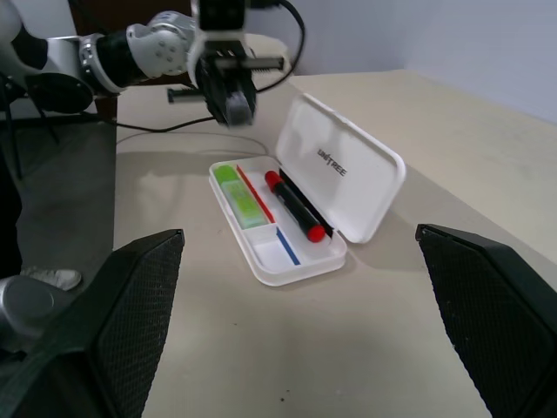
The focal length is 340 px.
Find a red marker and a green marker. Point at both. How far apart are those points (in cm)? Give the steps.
Red marker: at (310, 225), depth ≈ 31.1 cm
Green marker: at (250, 217), depth ≈ 33.4 cm
Gap in the image plane ≈ 5.6 cm
Depth gap = 33.4 − 31.1 = 2.3 cm
Distance = √(gap in the image plane² + depth gap²) = √(5.6² + 2.3²) = 6.1 cm
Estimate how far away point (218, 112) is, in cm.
30.0
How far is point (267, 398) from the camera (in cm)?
19.8
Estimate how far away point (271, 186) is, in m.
0.377
